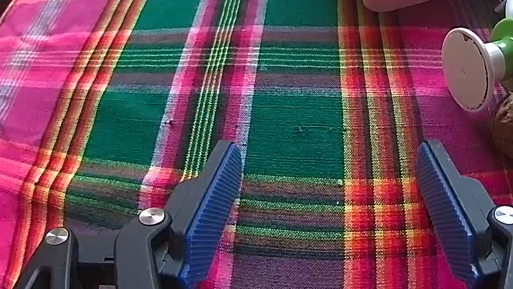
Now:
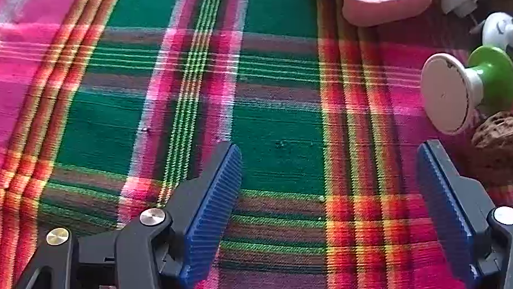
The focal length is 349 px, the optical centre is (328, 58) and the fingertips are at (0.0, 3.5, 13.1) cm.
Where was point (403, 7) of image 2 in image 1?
out of view
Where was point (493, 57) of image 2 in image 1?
out of view
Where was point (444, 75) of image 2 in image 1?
[462, 50]
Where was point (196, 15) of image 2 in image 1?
[218, 13]
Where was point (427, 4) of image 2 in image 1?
out of view
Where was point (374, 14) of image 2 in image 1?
out of view
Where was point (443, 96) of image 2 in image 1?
[462, 72]
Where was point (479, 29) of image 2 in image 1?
[503, 6]
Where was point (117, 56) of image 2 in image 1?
[143, 57]
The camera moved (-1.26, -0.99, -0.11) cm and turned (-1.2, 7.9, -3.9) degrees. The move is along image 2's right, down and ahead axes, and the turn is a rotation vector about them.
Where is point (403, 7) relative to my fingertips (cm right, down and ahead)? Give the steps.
In image 1: out of view, so can't triangulate
Depth by eye ≈ 17.4 cm
Right of the camera = (x − centre x) × depth ÷ focal length = (403 − 328) × 17.4 ÷ 349 = 3.7 cm
Down from the camera = (y − centre y) × depth ÷ focal length = (7 − 58) × 17.4 ÷ 349 = -2.5 cm
From the fingertips = (right, down, depth) − fingertips = (3.7, -2.5, 17.4) − (0.0, 3.5, 13.1) = (3.7, -6.0, 4.3) cm
Between the fingers? no
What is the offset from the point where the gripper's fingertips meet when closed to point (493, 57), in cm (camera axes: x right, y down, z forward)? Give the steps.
In image 1: out of view, so can't triangulate
Depth by eye ≈ 13.8 cm
Right of the camera ≈ 7.1 cm
Down from the camera ≈ 0.0 cm
From the fingertips = (right, down, depth) − fingertips = (7.1, 0.0, 13.8) − (0.0, 3.5, 13.1) = (7.1, -3.5, 0.7) cm
Between the fingers? no
